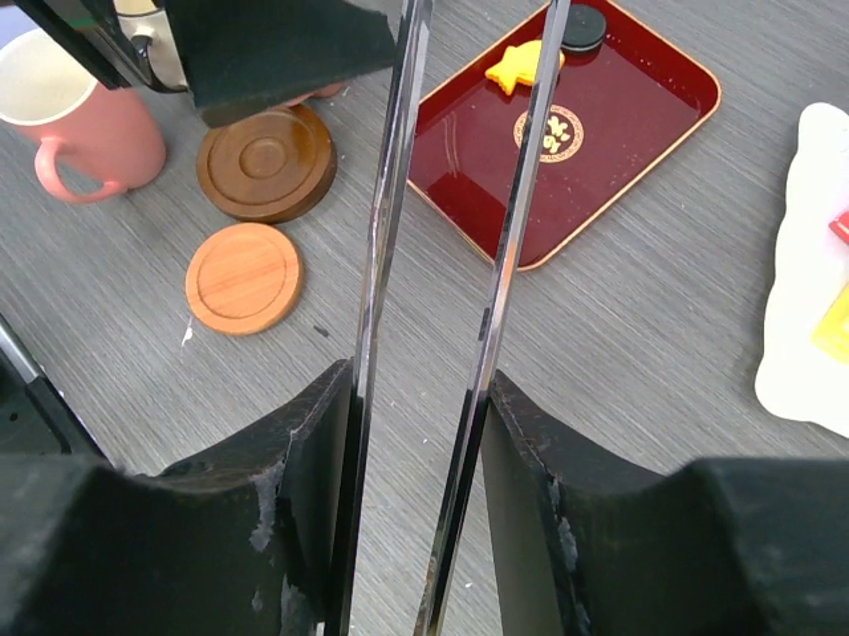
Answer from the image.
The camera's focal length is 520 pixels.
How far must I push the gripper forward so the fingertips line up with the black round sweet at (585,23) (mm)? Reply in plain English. Along where the gripper points, the separation between its tips and the black round sweet at (585,23) is 389 mm.
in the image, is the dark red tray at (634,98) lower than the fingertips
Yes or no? No.
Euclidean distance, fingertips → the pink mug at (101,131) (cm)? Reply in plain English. The distance separating the pink mug at (101,131) from the fingertips is 34.6 cm.
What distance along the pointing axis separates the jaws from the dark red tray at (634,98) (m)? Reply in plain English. The axial distance from the jaws to the dark red tray at (634,98) is 0.330 m.
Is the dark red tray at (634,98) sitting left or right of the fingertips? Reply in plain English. Compared with the jaws, the dark red tray at (634,98) is off to the right.
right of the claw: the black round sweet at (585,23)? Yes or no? yes
